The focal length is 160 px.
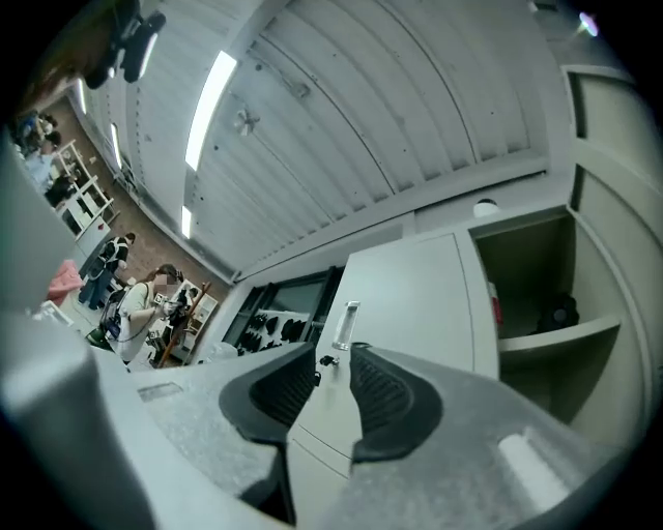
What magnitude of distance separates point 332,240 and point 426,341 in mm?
1509

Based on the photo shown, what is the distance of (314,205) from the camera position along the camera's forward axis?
1644 mm

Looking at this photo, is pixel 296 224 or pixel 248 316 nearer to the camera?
pixel 296 224

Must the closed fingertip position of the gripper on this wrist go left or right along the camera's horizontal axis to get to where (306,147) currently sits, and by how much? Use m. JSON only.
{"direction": "left", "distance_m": 0.225}

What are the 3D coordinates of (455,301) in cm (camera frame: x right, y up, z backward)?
(19.2, -5.6, -20.6)

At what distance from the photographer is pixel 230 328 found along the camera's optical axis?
9.873 ft

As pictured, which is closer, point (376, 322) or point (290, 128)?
point (376, 322)

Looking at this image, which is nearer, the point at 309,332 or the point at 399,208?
the point at 399,208

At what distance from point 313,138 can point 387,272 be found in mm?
1342

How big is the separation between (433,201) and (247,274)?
3.800m

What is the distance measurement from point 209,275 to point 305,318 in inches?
142.70

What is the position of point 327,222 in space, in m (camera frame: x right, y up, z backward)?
(-0.056, 0.515, -1.782)

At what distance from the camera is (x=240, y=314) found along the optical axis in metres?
3.104

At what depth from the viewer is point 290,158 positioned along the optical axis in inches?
50.55

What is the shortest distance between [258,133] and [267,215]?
3.439ft

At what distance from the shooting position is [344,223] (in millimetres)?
1620

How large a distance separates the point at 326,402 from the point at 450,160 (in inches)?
60.28

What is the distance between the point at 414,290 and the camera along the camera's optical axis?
0.880 ft

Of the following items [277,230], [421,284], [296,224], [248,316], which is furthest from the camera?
[248,316]

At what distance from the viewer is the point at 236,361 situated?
0.197ft

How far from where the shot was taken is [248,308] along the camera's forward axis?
323.1 centimetres

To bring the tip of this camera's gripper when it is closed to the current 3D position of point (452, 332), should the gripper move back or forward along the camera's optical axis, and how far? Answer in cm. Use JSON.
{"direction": "forward", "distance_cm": 7.6}

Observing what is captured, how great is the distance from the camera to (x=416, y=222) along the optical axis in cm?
106.5

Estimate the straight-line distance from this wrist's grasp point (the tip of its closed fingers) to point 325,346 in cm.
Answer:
23.9

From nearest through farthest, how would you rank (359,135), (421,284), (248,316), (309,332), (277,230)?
1. (421,284)
2. (359,135)
3. (309,332)
4. (277,230)
5. (248,316)

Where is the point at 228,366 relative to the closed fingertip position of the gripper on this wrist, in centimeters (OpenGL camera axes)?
(-3.9, 0.8, 5.2)

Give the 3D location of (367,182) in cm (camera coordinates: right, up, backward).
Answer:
(30.7, 74.4, -127.8)
